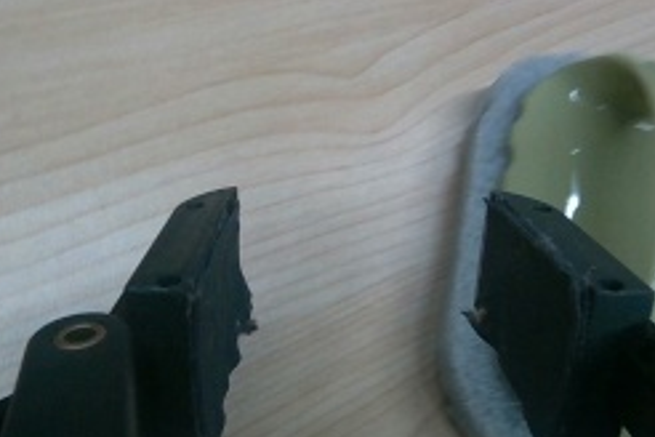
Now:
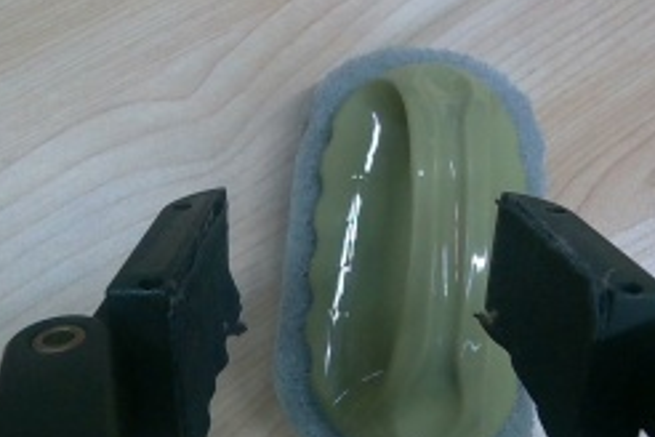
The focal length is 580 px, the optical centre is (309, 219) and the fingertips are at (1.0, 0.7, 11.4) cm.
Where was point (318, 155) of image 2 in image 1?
[506, 129]
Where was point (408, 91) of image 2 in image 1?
[634, 60]
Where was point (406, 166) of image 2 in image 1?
[640, 139]
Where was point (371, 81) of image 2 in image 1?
[568, 65]
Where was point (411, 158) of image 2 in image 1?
out of view
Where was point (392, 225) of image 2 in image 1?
[605, 205]
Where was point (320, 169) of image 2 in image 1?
[510, 141]
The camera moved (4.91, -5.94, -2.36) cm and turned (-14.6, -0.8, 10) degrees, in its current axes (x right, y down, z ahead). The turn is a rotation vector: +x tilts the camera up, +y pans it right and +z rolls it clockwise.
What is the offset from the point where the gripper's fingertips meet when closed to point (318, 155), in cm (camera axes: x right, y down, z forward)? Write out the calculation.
Match in image 1: (506, 129)
Lens distortion: small
Corrected for the turn = (506, 129) rotated by (14.6, 0.8, -10) degrees = (498, -70)
Disparity in y = -70 - 155 = -225 px
Pixels from centre = -70 - 219 = -289 px
Depth = (focal length * move down - pixels from centre * move ahead) / disparity = (580 * (-5.94) - (-289) * (-2.36)) / (-225) = (-3445.2 - 682.04) / (-225) = -4127.24 / (-225) = 18.3 cm
Right of the camera = (x - centre x) * depth / focal length = (318 - 309) * 18.3 / 580 = 0.3 cm
Down from the camera = (y - centre y) * depth / focal length = (155 - 219) * 18.3 / 580 = -2.0 cm
Offset = (right, down, depth) - fingertips = (0.3, -2.0, 18.3) - (1.0, 0.7, 11.4) = (-0.7, -2.7, 6.9) cm
Between the fingers? no
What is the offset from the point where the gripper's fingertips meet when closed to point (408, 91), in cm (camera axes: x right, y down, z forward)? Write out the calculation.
Match in image 1: (634, 60)
Lens distortion: small
Corrected for the turn = (634, 60) rotated by (14.6, 0.8, -10) degrees = (636, -182)
Disparity in y = -182 - 91 = -273 px
Pixels from centre = -182 - 219 = -401 px
Depth = (focal length * move down - pixels from centre * move ahead) / disparity = (580 * (-5.94) - (-401) * (-2.36)) / (-273) = (-3445.2 - 946.36) / (-273) = -4391.56 / (-273) = 16.1 cm
Right of the camera = (x - centre x) * depth / focal length = (408 - 309) * 16.1 / 580 = 2.7 cm
Down from the camera = (y - centre y) * depth / focal length = (91 - 219) * 16.1 / 580 = -3.6 cm
Offset = (right, down, depth) - fingertips = (2.7, -3.6, 16.1) - (1.0, 0.7, 11.4) = (1.7, -4.3, 4.7) cm
Between the fingers? no
